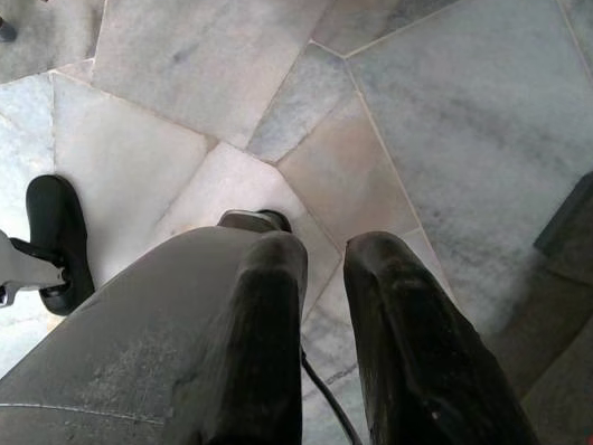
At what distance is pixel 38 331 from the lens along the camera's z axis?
2.167ft

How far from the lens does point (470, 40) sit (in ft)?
1.99

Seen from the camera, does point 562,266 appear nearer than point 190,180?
Yes

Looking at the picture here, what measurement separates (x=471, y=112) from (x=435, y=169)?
9.2 cm

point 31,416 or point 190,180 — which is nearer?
point 31,416

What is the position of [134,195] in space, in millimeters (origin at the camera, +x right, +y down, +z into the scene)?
(-227, -38, 630)

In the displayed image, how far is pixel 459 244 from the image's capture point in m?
0.64

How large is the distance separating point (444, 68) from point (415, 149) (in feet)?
0.38

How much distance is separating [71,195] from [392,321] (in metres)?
0.65

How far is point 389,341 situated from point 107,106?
640 millimetres

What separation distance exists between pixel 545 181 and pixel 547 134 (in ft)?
0.21

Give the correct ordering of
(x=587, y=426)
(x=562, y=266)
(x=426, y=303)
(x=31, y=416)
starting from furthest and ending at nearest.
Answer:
(x=562, y=266), (x=587, y=426), (x=31, y=416), (x=426, y=303)

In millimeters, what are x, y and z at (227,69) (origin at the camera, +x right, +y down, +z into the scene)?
(-94, -207, 612)

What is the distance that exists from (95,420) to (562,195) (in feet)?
2.23

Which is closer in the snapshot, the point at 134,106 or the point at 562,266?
the point at 562,266

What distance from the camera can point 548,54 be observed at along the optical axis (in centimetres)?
61.1

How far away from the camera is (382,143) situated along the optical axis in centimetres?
62.2

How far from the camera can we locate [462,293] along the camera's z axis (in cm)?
64.4

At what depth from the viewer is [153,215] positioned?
633mm

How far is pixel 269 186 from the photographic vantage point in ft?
2.07

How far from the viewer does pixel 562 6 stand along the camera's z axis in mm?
606

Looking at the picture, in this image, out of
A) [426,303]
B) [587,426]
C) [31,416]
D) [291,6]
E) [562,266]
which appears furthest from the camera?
[291,6]

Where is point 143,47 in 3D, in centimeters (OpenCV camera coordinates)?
(-20.7, -23.7, 60.8)
